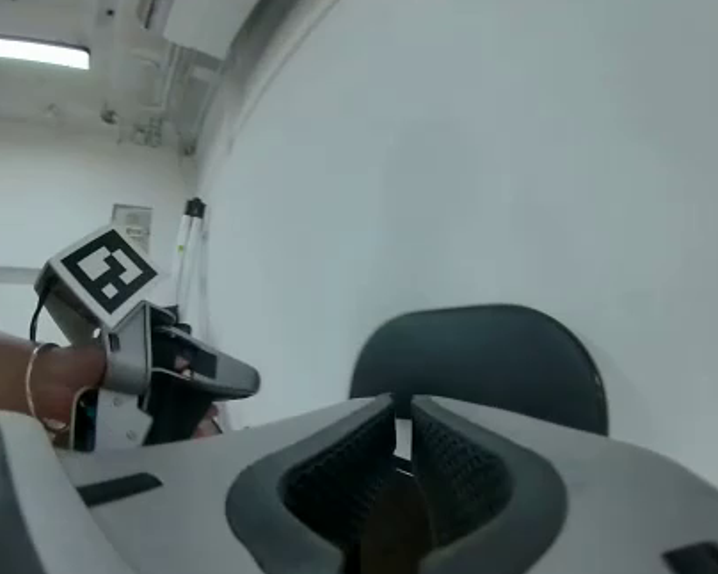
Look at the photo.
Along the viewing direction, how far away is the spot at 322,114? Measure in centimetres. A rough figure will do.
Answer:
Maybe 73 centimetres.
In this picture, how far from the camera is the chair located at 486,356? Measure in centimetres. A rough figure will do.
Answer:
About 35 centimetres.
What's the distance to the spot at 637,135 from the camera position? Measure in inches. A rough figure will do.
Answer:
It's roughly 8 inches from the lens.
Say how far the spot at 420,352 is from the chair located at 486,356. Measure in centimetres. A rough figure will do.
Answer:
Roughly 12 centimetres in a straight line.
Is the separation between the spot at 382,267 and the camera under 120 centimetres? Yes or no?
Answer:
Yes
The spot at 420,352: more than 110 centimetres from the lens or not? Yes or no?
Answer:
No
